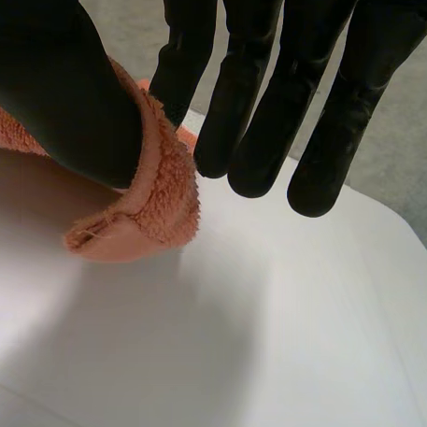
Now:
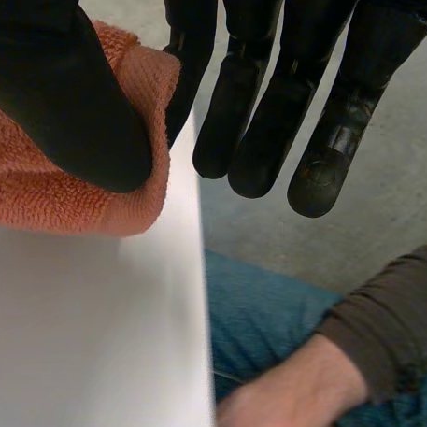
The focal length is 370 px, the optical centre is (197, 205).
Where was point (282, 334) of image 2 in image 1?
out of view
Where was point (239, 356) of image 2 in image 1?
out of view
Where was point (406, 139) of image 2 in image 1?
out of view
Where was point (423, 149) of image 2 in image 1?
out of view
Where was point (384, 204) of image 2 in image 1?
out of view
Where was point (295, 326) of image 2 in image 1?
out of view
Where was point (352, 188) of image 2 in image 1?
out of view
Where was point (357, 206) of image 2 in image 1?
out of view
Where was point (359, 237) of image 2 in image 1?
out of view
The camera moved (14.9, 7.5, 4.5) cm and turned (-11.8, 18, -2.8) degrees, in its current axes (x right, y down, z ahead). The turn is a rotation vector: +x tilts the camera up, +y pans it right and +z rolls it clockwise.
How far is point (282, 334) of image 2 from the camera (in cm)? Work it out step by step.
Match in image 1: out of view, so can't triangulate
Depth: about 37.2 cm
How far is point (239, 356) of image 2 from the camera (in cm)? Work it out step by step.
Match in image 1: out of view, so can't triangulate
Depth: about 35.9 cm
